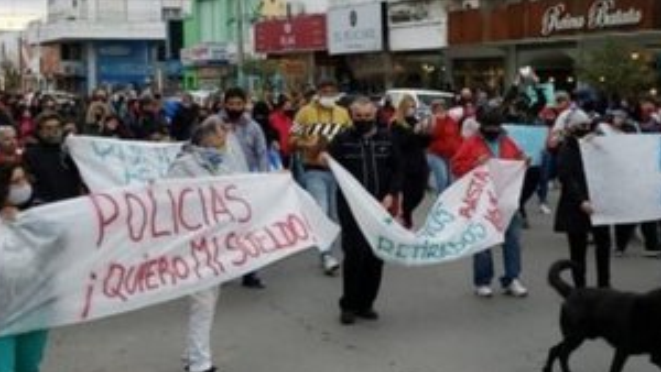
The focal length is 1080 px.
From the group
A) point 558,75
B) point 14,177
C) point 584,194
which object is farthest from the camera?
point 558,75

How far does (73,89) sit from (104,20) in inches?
218

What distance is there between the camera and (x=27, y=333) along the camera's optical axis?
19.7 ft

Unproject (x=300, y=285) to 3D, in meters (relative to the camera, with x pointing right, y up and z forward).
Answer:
(-0.27, -0.93, 10.29)

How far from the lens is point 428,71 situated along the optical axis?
37.0 meters

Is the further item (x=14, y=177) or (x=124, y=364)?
(x=124, y=364)

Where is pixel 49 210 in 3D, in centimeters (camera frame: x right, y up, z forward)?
(-159, -13, 639)

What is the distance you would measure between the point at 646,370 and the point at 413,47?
97.3ft

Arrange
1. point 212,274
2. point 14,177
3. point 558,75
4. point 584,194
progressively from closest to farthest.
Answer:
1. point 14,177
2. point 212,274
3. point 584,194
4. point 558,75

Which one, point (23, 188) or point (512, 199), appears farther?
point (512, 199)

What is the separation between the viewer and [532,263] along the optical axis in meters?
11.1

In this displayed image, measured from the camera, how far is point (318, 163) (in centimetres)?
1053

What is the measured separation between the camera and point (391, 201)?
895 cm

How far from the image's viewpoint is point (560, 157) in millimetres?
9056

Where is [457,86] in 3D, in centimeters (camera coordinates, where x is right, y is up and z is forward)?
(416, 326, 3515)

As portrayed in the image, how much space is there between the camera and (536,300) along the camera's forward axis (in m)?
9.11

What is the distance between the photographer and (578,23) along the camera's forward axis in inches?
1016

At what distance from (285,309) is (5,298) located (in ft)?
12.0

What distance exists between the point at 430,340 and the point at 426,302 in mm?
1338

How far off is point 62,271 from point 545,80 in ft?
80.8

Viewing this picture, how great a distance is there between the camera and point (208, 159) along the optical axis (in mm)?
7828

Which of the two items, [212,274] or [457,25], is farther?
[457,25]

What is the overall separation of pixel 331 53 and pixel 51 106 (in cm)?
3154
